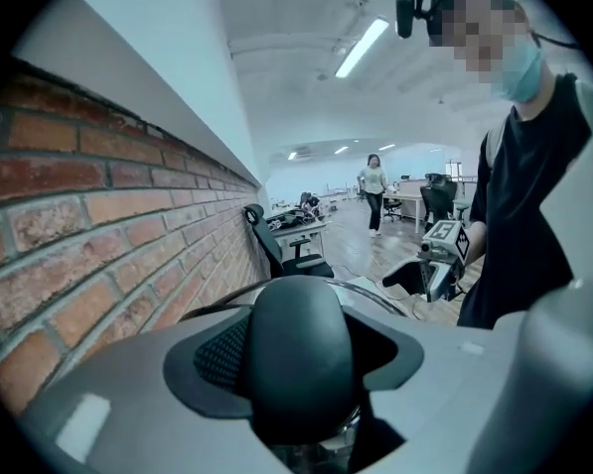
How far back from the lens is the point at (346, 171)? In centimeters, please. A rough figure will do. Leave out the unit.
564
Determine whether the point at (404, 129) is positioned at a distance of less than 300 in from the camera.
yep
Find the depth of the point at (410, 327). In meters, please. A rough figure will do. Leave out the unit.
0.06
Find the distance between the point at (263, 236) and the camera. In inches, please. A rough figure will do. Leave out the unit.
46
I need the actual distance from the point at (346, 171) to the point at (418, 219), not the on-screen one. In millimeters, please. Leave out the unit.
3811
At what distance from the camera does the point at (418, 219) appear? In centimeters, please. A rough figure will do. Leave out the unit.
267
